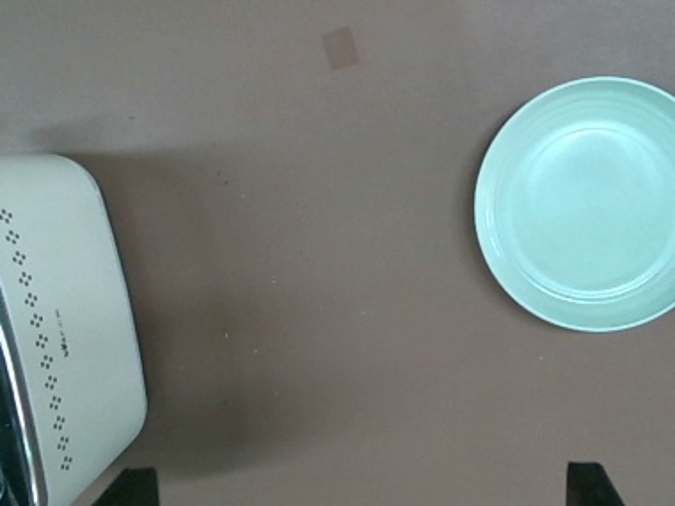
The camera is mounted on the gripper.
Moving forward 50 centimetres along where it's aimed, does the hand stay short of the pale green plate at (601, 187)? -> No
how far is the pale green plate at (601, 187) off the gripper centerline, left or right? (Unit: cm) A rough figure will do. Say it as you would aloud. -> Right sixteen centimetres
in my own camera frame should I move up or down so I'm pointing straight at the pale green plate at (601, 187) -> Up
